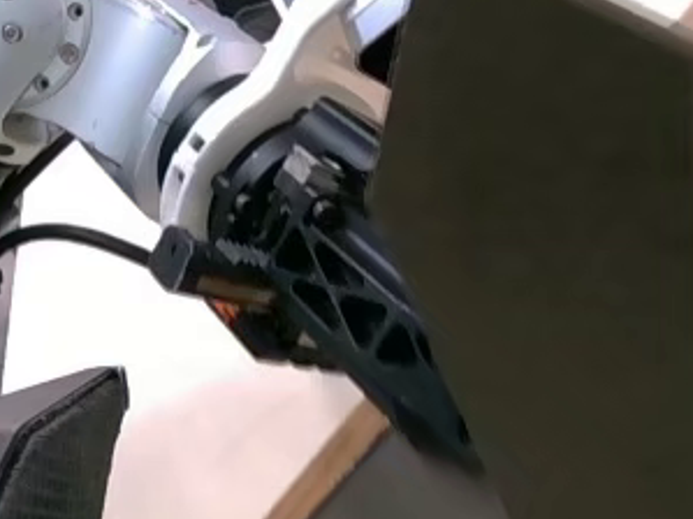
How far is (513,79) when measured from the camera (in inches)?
3.80

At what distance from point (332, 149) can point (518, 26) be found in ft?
0.384

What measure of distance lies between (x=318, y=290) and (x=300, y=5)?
0.240 feet

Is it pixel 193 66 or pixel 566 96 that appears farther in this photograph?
pixel 193 66

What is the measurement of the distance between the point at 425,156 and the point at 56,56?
0.185 m

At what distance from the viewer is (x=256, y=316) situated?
0.761 feet

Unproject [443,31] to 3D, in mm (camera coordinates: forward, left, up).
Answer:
(97, -10, 24)

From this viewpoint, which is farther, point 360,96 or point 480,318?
point 360,96

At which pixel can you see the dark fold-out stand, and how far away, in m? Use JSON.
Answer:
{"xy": [555, 306], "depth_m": 0.110}

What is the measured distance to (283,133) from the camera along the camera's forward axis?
221 millimetres

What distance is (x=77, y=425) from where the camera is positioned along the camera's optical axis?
0.086m

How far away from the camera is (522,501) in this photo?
146 mm

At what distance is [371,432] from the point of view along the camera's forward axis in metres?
0.211

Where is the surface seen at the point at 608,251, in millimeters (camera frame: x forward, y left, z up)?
(103, -29, 1)

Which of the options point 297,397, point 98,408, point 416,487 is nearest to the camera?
point 98,408

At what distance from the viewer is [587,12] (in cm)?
9.0

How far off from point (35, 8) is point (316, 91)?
90 mm

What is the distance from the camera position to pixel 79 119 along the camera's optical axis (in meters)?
0.265
